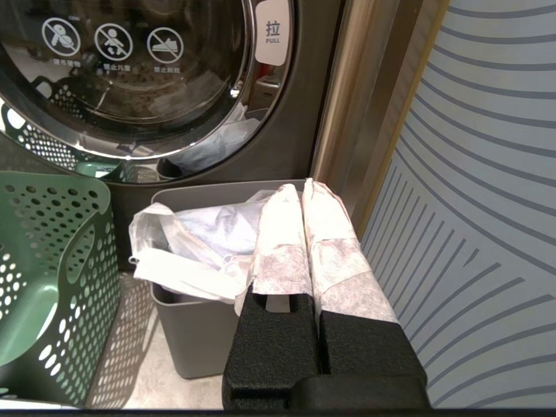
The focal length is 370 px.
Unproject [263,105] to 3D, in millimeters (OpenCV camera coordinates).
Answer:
(-27, -177, 640)

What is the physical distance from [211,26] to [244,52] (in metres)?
0.06

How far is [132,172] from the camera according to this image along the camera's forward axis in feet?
2.26

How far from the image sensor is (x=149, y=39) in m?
0.55

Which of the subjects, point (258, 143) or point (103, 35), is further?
point (258, 143)

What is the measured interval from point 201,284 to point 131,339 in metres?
0.37

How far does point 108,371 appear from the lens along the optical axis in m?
0.74

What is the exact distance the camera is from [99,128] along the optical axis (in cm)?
63.6

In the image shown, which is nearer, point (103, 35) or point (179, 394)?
point (103, 35)

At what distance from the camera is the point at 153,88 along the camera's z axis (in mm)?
602

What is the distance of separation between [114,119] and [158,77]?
0.364 ft

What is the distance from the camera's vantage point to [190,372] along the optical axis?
2.338ft

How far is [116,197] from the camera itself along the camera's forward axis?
0.77 meters

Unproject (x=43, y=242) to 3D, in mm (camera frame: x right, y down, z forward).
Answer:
(-510, 73, 791)

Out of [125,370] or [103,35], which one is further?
[125,370]

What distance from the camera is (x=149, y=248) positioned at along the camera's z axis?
59.0 centimetres

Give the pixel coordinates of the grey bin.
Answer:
[198, 329]

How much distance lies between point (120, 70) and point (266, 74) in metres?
0.23
